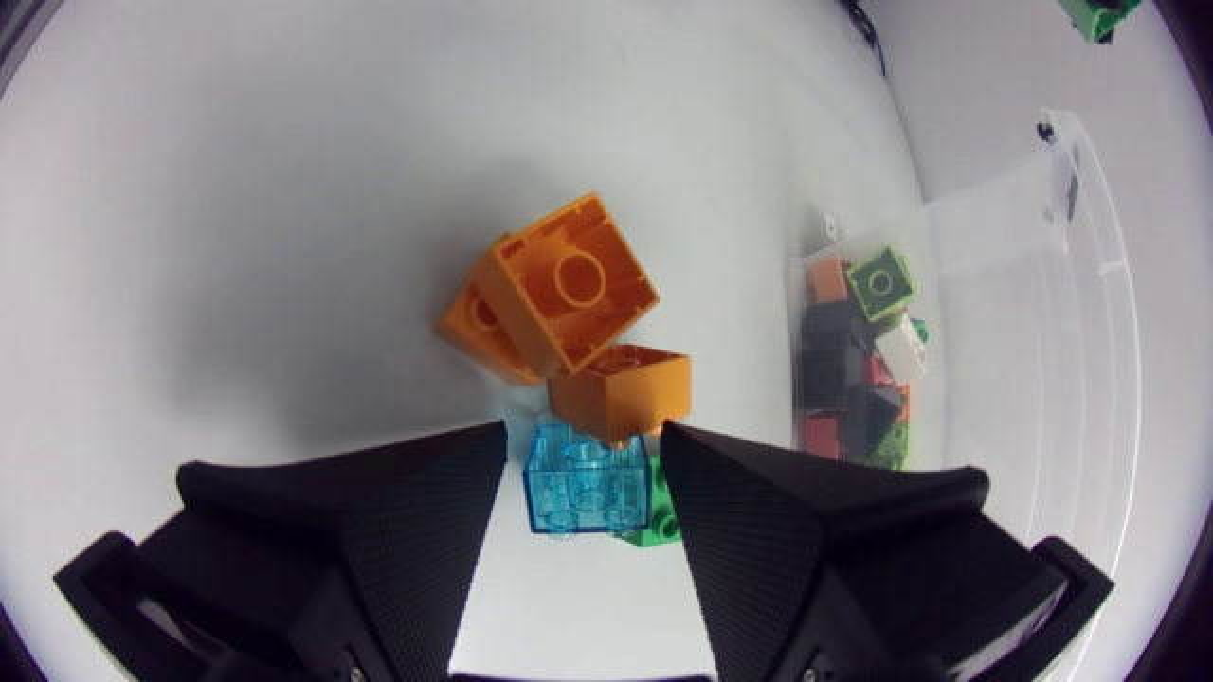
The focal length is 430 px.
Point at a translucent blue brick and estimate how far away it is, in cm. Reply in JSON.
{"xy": [580, 497], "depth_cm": 11.4}
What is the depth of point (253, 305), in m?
0.092
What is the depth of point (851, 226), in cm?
28.9
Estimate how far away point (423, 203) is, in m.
0.123
